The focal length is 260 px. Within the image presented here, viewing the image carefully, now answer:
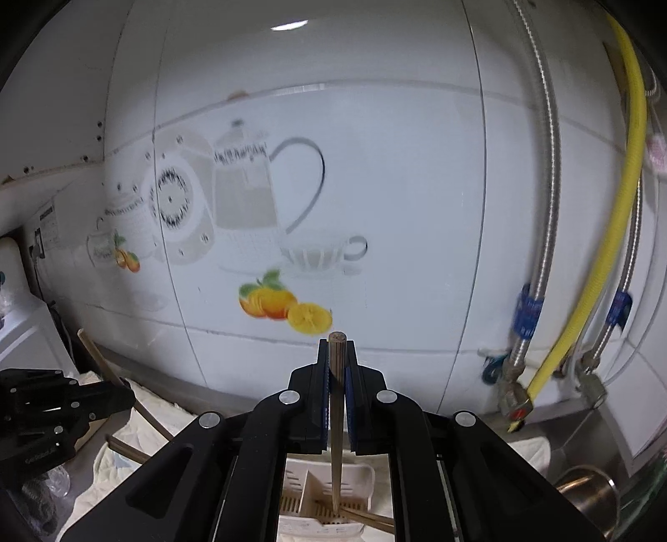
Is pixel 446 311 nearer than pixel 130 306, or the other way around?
pixel 446 311

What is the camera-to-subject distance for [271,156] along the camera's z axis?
0.196 meters

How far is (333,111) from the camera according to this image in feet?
0.568

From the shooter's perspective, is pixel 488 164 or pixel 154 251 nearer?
pixel 488 164

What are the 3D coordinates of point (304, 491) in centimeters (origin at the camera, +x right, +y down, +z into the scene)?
(-2.8, 20.9, 19.3)

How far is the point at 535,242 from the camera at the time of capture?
18.0 cm

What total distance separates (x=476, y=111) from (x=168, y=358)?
497mm

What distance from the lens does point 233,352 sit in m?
0.294

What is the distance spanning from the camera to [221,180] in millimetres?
211

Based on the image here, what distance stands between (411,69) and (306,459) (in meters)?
0.373

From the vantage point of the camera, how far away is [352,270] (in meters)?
0.225

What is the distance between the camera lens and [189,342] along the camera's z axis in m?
0.306

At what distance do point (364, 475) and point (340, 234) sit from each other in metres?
0.237

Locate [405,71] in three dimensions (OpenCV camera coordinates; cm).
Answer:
(5.9, -17.1, 14.8)

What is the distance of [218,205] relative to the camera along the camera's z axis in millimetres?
222

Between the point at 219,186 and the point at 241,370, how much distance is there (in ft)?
0.735

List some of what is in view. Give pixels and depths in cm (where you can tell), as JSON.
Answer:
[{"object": "yellow hose", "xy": [617, 234]}, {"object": "holder", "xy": [325, 495], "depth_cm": 22.8}]

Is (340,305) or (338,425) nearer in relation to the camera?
(338,425)
